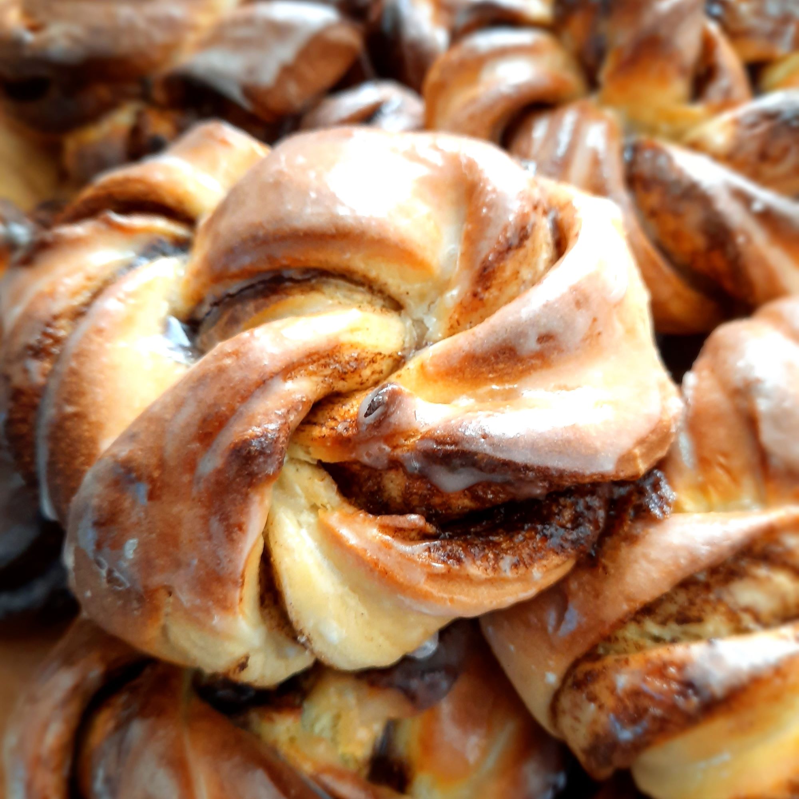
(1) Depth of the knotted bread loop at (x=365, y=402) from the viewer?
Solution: About 15.8 centimetres
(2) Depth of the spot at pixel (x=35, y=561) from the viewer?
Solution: About 20.7 centimetres
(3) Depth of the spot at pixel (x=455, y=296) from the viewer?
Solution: About 16.8 centimetres
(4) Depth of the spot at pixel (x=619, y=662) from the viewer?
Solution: About 16.4 centimetres
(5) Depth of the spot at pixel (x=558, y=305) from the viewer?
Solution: About 16.0 centimetres
